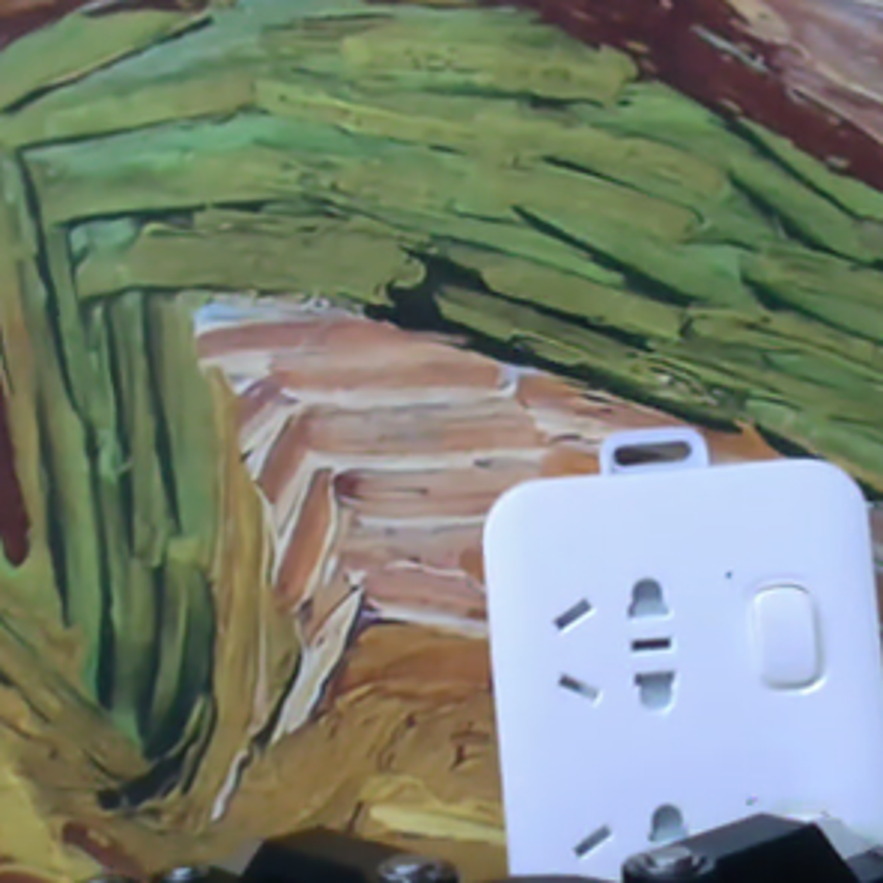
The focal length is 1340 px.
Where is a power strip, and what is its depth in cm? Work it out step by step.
Pixel: (684, 610)
Edge pixels: (493, 668), (879, 630)
Size in pixels = sqrt((879 - 493)**2 + (668 - 630)**2) = 388 px
True size ~ 7.1 cm
Depth = focal length * true size / size in pixels = 1340 * 7.1 / 388 = 24.5 cm
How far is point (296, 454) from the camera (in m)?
0.272
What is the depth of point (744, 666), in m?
0.245
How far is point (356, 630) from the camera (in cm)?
27.1
